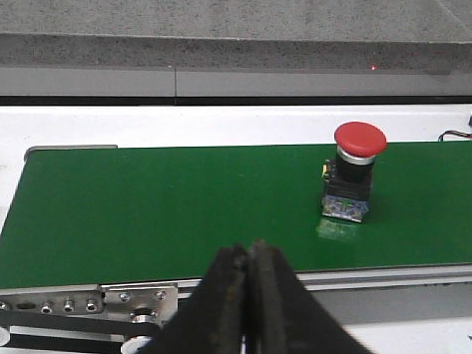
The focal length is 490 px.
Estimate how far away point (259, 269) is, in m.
0.102
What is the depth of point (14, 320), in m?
0.310
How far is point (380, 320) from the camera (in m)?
0.407
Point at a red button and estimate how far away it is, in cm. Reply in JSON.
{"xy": [361, 140], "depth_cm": 36.7}
